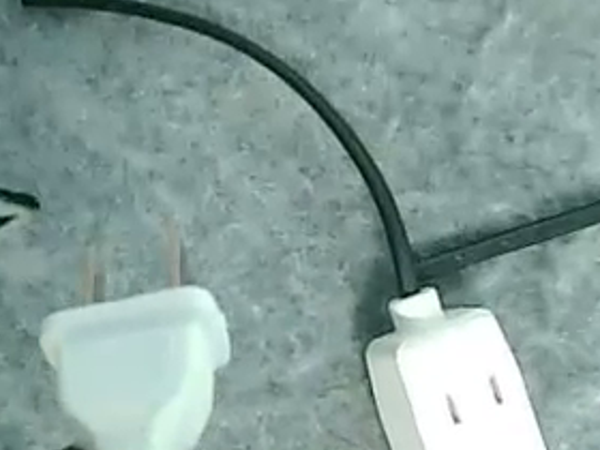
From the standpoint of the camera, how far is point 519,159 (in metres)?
0.24

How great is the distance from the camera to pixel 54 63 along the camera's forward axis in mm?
230

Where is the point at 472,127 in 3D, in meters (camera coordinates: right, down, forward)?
(0.041, -0.023, 0.239)

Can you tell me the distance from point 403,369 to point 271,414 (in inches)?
1.54

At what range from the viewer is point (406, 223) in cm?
23.6

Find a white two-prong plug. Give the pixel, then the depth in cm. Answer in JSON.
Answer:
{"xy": [136, 363], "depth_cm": 13.7}

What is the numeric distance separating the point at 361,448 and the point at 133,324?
10.9 cm

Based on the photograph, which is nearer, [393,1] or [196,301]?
[196,301]

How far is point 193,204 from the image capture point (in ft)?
0.76

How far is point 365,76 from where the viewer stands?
237mm

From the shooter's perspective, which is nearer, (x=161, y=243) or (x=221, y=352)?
(x=221, y=352)

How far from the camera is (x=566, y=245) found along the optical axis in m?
0.24

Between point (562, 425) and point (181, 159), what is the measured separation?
112 mm

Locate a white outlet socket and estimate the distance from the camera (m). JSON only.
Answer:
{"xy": [461, 423], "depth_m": 0.214}

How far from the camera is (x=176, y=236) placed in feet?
0.76

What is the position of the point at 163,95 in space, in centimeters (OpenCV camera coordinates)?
(-3.3, -3.1, 23.3)

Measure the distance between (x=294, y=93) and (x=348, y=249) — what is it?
0.130 ft

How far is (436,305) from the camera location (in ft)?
0.73
